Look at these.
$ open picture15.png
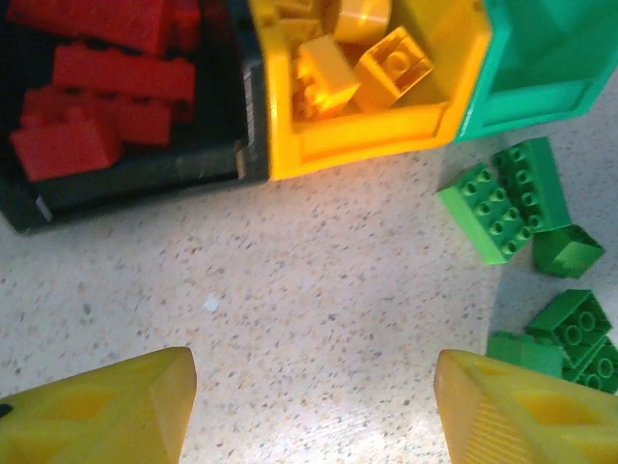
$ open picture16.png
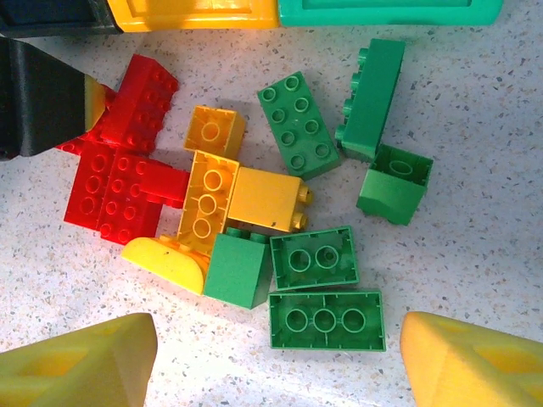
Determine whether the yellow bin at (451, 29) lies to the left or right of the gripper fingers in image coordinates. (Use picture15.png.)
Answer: right
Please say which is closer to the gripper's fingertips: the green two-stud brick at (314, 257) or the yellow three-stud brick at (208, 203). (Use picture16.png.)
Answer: green two-stud brick
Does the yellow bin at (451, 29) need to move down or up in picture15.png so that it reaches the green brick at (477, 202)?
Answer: down
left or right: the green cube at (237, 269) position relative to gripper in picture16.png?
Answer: left
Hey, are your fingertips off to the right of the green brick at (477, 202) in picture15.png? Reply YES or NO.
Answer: NO
